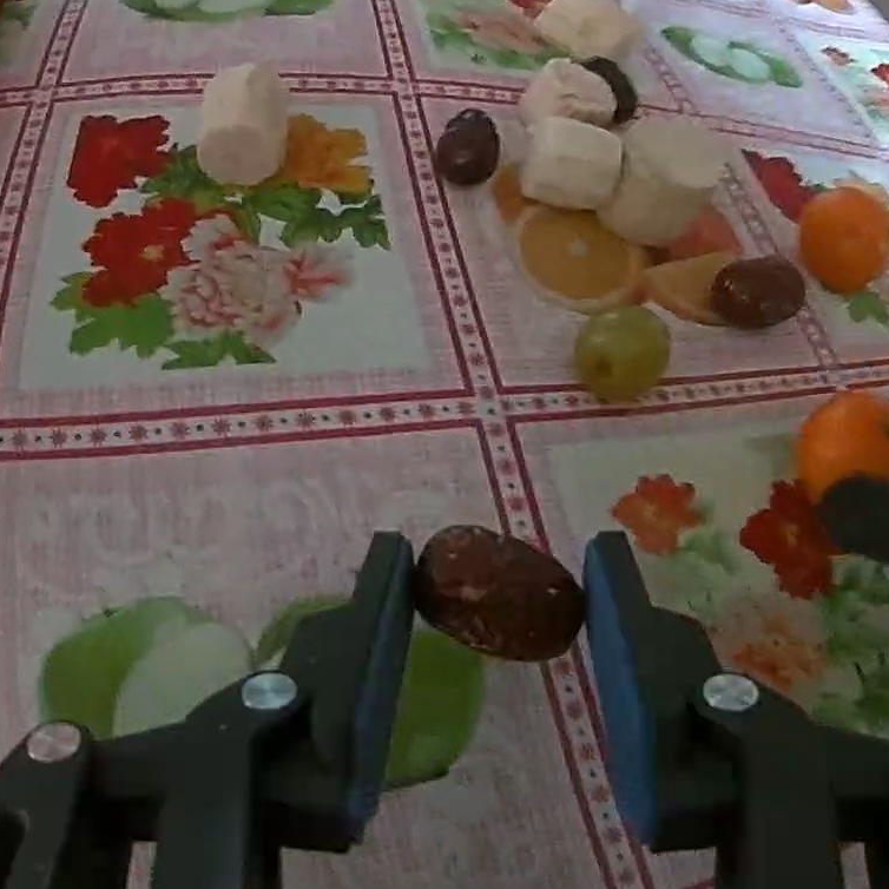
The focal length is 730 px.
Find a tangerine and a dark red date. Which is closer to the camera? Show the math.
Tangerine: at (855, 446), depth ≈ 15.5 cm
Dark red date: at (501, 596), depth ≈ 11.0 cm
Compare the depths: 11.0 < 15.5
Answer: dark red date
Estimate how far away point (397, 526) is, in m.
0.15
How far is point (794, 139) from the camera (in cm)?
29.5
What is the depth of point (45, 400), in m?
0.14
